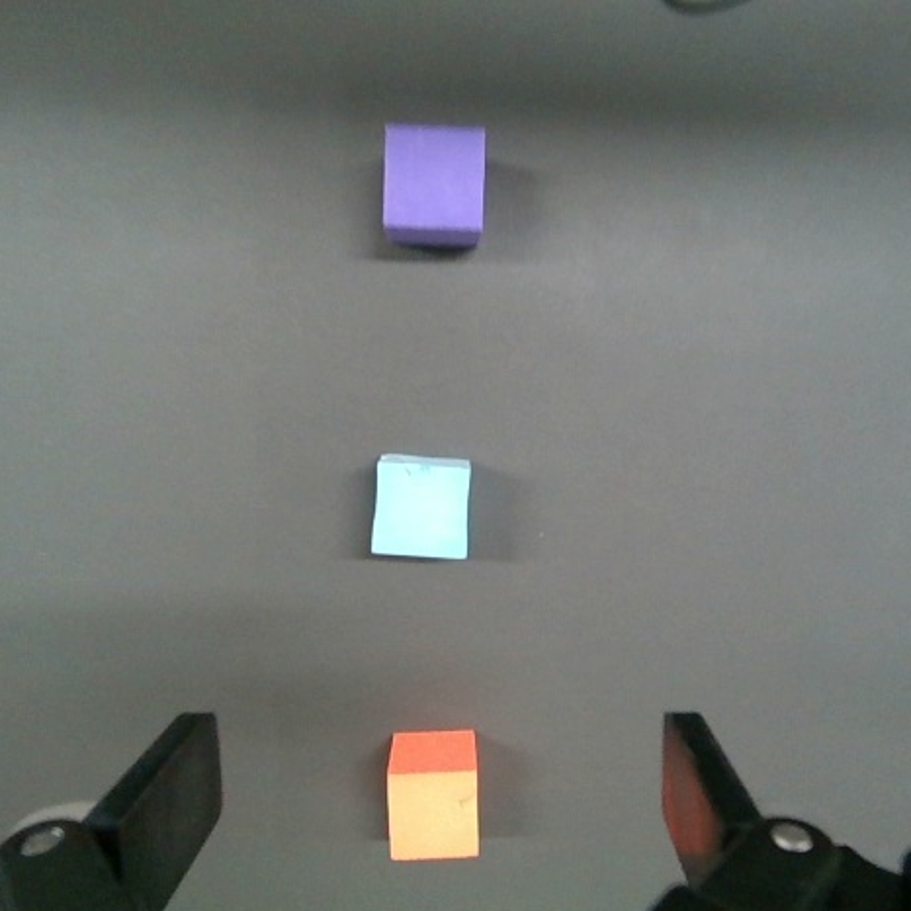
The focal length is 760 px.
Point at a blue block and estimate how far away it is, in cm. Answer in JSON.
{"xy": [423, 509], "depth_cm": 50.7}
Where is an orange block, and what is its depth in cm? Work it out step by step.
Position in the image: (434, 794)
Opposite edges: (386, 795), (479, 795)
Size in pixels = 479 - 386 = 93 px
Physical size ≈ 6.4 cm
Depth = focal length · physical size / size in pixels = 760 · 6.4 / 93 = 52.3 cm
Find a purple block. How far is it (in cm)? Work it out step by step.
Position in the image: (434, 186)
Opposite edges: (384, 185), (484, 188)
Size in pixels = √((484 - 384)² + (188 - 185)²) = 100 px
Physical size ≈ 6.2 cm
Depth = focal length · physical size / size in pixels = 760 · 6.2 / 100 = 47.1 cm
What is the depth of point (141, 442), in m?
0.534
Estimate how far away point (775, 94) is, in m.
0.524
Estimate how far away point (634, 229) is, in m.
0.531
